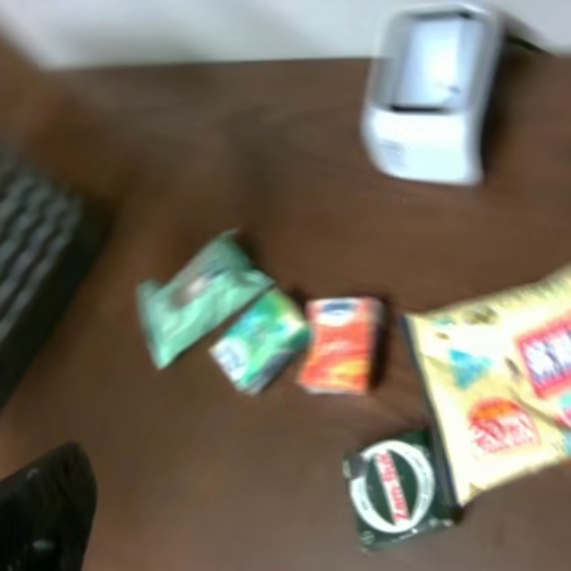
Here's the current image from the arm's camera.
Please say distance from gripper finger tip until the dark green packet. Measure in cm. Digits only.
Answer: 25.2
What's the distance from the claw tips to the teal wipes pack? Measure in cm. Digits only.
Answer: 38.9
